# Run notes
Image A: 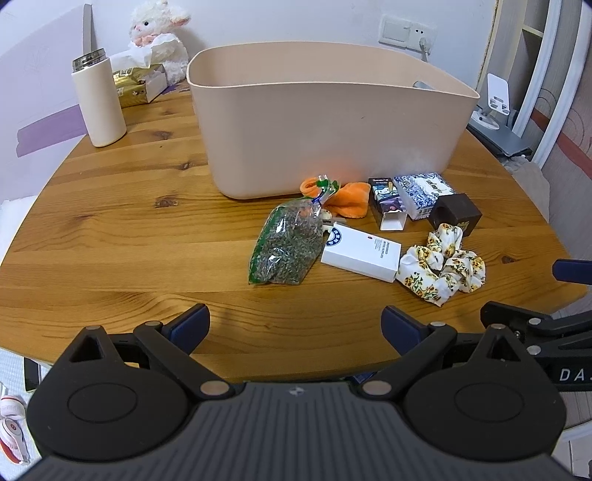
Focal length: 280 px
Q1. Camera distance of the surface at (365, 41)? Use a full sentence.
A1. The surface at (365, 41) appears at a camera distance of 59 centimetres.

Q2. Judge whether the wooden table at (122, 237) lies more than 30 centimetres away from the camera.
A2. no

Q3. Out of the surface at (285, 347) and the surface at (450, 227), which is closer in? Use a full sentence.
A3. Of the surface at (285, 347) and the surface at (450, 227), the shallower in depth is the surface at (285, 347).

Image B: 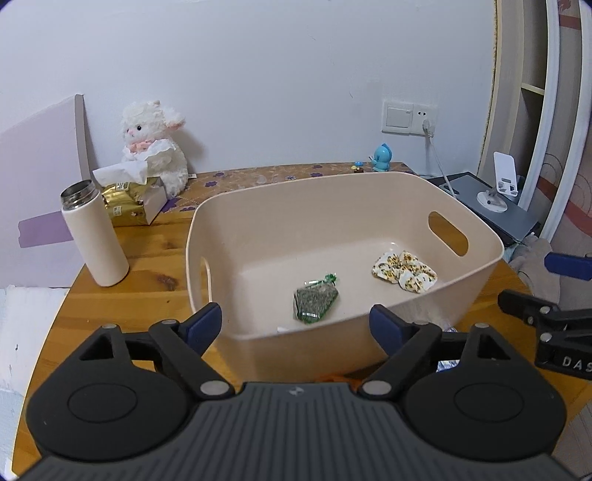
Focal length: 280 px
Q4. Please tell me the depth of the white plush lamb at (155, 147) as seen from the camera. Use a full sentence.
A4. The camera is separated from the white plush lamb at (155, 147) by 50 centimetres.

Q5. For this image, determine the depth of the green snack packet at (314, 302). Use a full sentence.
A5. The distance between the lens and the green snack packet at (314, 302) is 30 centimetres.

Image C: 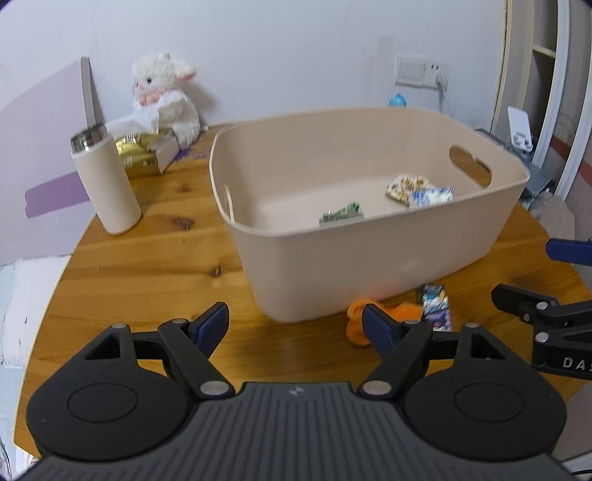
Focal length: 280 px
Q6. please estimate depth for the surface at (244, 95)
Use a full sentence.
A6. Judging by eye, the surface at (244, 95) is 60 centimetres from the camera.

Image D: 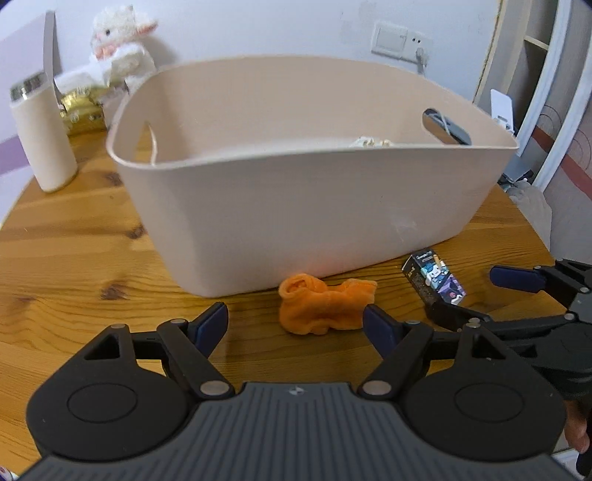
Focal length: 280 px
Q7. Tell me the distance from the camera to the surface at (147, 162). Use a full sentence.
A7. Along the camera's viewing axis, the surface at (147, 162) is 29 centimetres out.

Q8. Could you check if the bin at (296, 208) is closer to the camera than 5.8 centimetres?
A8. no

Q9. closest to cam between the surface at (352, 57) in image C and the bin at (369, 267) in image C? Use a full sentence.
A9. In the comparison between the surface at (352, 57) in image C and the bin at (369, 267) in image C, the closer to the camera is the bin at (369, 267) in image C.

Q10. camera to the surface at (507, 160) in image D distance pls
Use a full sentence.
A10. Measured from the camera, the surface at (507, 160) in image D is 16 centimetres away.

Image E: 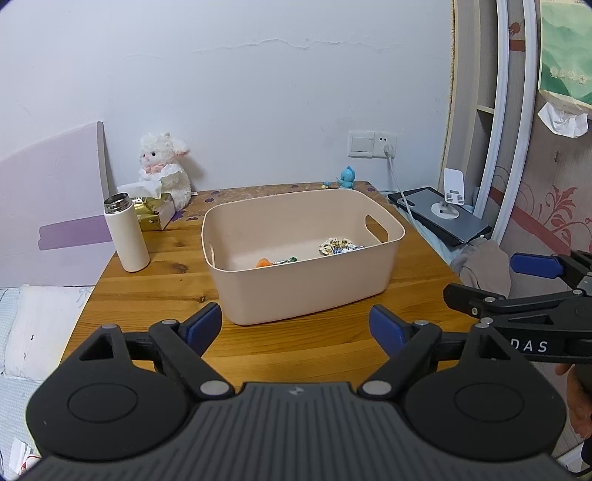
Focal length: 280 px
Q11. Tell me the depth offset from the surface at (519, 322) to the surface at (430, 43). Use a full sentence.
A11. The distance from the camera to the surface at (430, 43) exceeds that to the surface at (519, 322) by 57 centimetres.

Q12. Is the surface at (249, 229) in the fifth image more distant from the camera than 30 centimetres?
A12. yes

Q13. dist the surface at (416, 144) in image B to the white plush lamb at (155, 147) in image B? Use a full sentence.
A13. The real-world distance between the surface at (416, 144) in image B and the white plush lamb at (155, 147) in image B is approximately 67 centimetres.

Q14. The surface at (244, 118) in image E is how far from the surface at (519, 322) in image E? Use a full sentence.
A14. A straight line from the surface at (519, 322) in image E to the surface at (244, 118) in image E would be 80 centimetres long.

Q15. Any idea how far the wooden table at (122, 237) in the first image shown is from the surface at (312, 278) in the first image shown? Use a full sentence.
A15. The Euclidean distance from the wooden table at (122, 237) in the first image shown to the surface at (312, 278) in the first image shown measures 18 centimetres.

